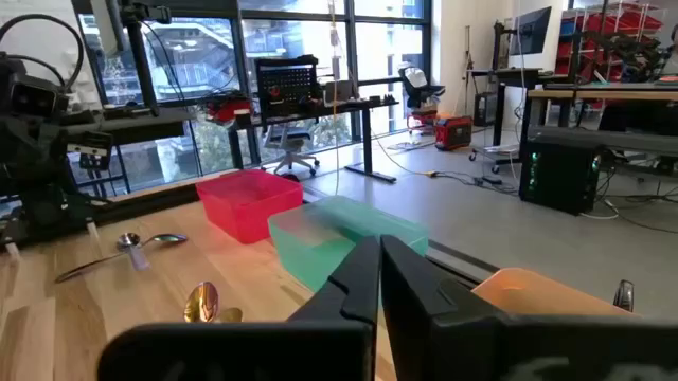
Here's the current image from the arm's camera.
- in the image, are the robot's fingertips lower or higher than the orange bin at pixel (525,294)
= higher
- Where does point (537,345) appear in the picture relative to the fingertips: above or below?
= below
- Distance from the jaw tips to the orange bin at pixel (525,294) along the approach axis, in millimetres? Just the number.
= 161
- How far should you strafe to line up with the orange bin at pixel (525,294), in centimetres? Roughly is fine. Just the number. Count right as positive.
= +15
